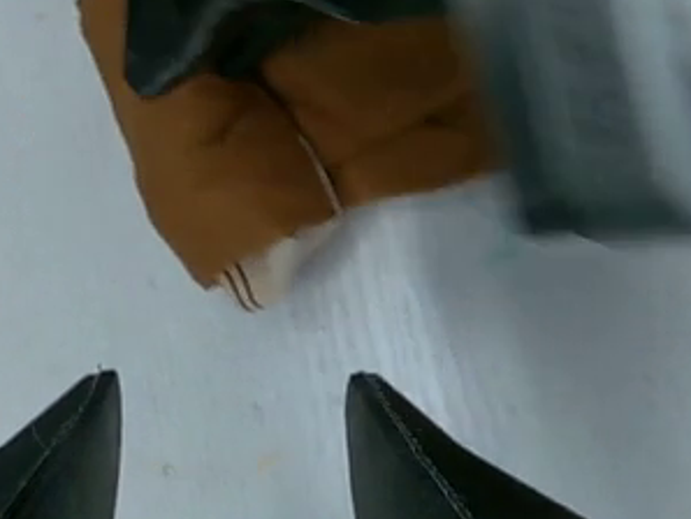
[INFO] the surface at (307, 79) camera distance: 24 centimeters.
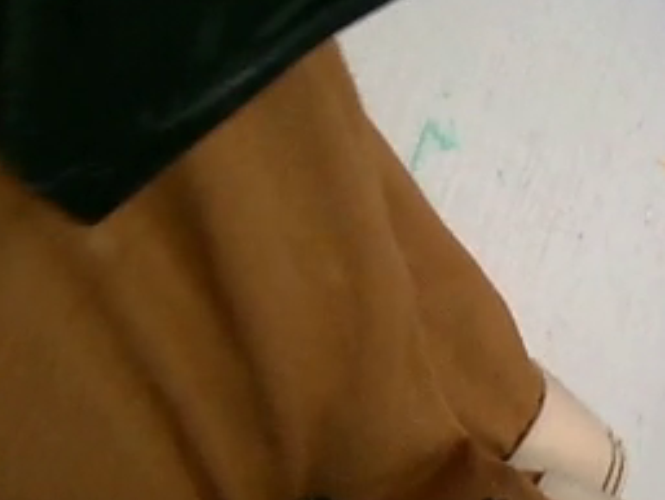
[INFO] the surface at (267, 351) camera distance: 12 centimeters.
